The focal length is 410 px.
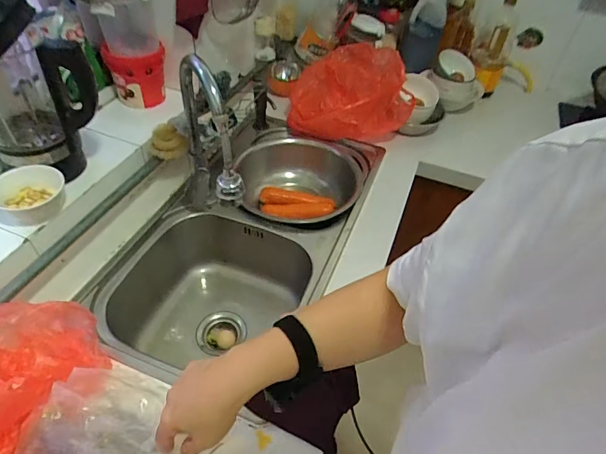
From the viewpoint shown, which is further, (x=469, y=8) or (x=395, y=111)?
(x=469, y=8)

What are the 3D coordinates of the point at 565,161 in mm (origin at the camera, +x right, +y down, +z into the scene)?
(167, -42, 265)

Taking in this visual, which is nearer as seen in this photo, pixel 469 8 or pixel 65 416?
pixel 65 416

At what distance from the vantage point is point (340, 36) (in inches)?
48.11

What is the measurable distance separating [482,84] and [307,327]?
1131 mm

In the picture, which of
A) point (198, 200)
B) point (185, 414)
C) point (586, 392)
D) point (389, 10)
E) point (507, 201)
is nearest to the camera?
point (586, 392)

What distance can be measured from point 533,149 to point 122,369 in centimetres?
61.9

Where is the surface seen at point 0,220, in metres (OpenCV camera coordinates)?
(-0.514, -0.011, 0.704)

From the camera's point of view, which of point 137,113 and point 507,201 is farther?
point 137,113

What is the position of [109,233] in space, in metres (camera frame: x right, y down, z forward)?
(-0.437, 0.016, 0.934)

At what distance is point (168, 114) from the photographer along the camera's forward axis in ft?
3.368

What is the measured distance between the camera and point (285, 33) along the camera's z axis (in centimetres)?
128.1

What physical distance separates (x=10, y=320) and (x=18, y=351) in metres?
0.080

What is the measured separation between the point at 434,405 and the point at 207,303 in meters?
0.719

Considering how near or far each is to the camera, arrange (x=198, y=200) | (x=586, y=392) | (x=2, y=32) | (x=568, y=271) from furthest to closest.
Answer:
(x=198, y=200) > (x=2, y=32) > (x=568, y=271) > (x=586, y=392)

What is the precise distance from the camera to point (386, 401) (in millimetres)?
1028

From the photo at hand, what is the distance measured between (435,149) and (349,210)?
445mm

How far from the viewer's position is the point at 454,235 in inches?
12.86

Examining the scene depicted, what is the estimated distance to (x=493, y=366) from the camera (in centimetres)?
27.0

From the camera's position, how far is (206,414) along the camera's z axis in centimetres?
39.5

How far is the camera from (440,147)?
1.207 m

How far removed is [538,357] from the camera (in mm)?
237

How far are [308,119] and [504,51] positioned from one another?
675 millimetres
